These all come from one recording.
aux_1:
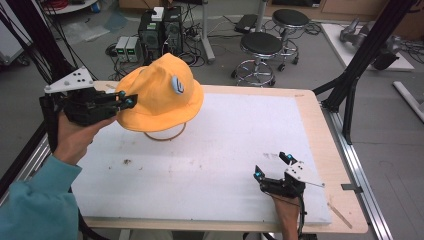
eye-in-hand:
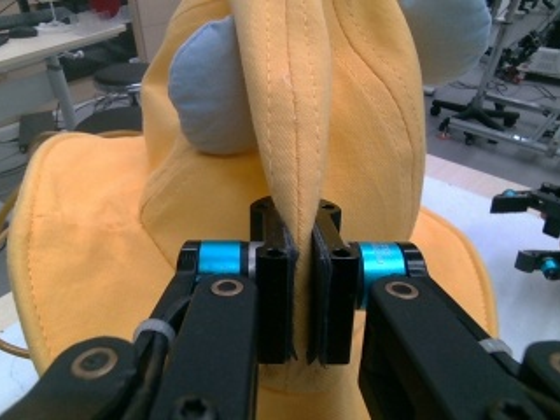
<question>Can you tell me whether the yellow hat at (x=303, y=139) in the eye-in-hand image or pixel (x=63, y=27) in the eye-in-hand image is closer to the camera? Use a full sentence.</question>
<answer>Of the two, the yellow hat at (x=303, y=139) in the eye-in-hand image and pixel (x=63, y=27) in the eye-in-hand image, the one nearest the camera is the yellow hat at (x=303, y=139) in the eye-in-hand image.</answer>
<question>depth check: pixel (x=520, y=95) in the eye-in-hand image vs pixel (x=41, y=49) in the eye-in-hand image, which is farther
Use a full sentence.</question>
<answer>Of the two, pixel (x=520, y=95) in the eye-in-hand image and pixel (x=41, y=49) in the eye-in-hand image, the farther is pixel (x=520, y=95) in the eye-in-hand image.</answer>
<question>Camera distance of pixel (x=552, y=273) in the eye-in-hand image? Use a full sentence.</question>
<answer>Relative to the camera, pixel (x=552, y=273) in the eye-in-hand image sits at a depth of 37.1 centimeters.</answer>
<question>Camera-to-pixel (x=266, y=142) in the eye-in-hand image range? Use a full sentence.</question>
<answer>In camera coordinates, pixel (x=266, y=142) in the eye-in-hand image has a depth of 9.8 centimeters.</answer>
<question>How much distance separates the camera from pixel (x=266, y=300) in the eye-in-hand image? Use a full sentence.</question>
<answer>The camera is separated from pixel (x=266, y=300) in the eye-in-hand image by 8.3 centimeters.</answer>
